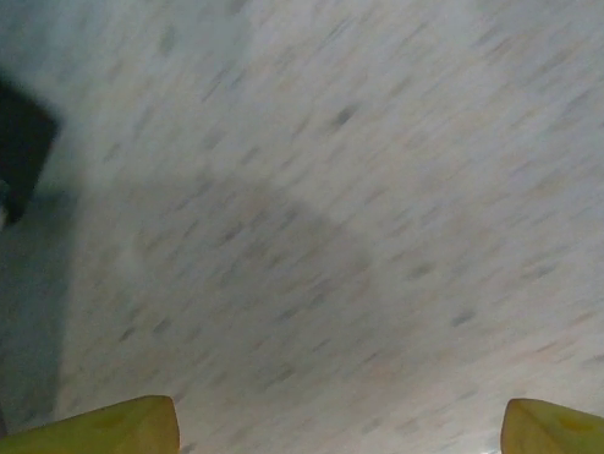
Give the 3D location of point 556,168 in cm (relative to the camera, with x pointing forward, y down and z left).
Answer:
(12.6, -1.6, -6.9)

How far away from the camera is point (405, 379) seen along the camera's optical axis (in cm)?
12.0

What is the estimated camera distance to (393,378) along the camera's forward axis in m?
0.120

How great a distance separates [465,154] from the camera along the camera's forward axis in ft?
0.408

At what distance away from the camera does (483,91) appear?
12.6 cm

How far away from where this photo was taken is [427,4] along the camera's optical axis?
12.6 centimetres

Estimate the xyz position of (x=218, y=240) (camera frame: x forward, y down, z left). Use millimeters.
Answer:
(119, 3, 21)

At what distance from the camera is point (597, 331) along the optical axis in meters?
0.124

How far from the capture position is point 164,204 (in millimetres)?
119

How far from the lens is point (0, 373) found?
0.377ft

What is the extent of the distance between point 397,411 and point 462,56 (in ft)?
0.311

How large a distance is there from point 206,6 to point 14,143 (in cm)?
5.5

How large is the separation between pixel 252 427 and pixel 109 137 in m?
0.079

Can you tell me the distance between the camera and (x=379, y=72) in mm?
124

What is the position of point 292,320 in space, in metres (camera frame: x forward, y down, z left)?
(0.119, 0.023, 0.002)

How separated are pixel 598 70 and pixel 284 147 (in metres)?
0.090

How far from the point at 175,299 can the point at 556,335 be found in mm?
101

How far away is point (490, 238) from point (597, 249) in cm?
3.1
